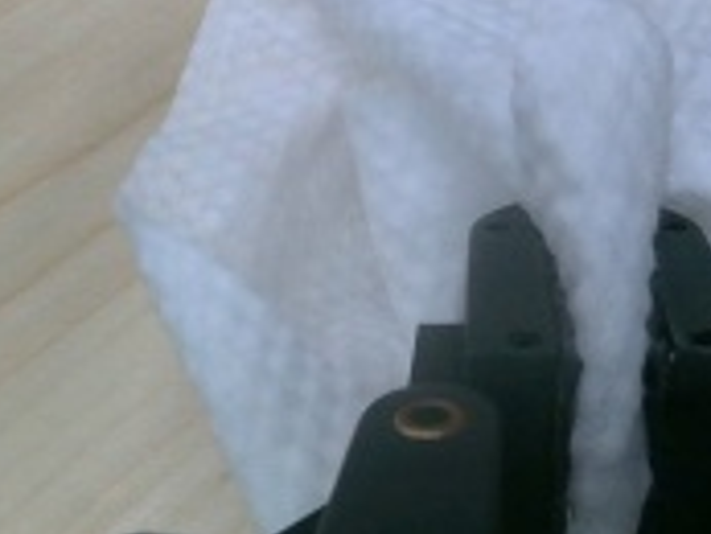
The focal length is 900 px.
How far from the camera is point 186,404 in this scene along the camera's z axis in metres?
0.147

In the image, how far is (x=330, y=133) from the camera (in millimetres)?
108

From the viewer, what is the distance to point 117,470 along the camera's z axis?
0.474 ft

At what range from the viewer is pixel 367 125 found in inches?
4.15

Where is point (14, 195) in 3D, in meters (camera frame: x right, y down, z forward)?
(-0.056, -0.012, 0.160)

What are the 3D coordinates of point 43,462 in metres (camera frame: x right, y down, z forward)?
(-0.046, 0.029, 0.145)

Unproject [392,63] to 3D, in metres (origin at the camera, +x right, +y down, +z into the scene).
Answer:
(0.005, -0.025, 0.108)

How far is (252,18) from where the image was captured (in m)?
0.122

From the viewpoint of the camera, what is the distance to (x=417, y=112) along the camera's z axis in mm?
104

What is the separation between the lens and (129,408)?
0.148 metres

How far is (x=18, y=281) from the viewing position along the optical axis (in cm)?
15.5

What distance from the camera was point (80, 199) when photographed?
0.160 m
